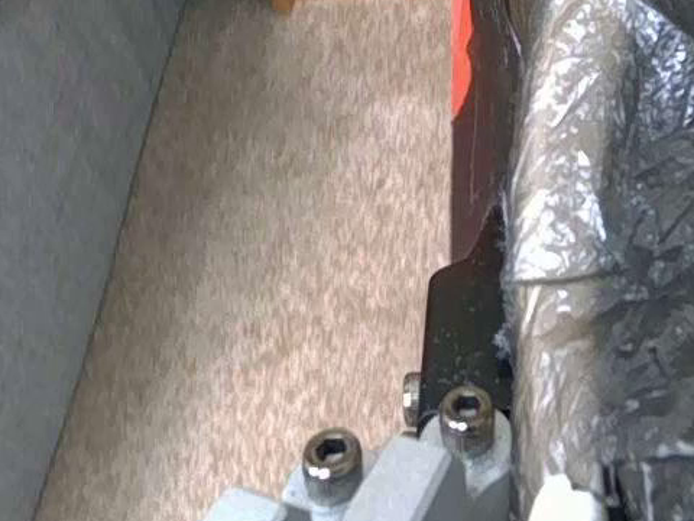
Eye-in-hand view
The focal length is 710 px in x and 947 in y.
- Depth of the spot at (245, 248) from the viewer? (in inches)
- 22.8 in.
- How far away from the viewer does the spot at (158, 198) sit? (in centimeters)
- 63.6 cm.
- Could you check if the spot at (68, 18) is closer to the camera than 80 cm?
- Yes.
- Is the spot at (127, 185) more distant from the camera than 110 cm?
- No.
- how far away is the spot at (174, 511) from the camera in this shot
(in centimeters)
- 50.8 cm.
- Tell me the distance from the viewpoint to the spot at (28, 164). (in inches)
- 21.1 in.
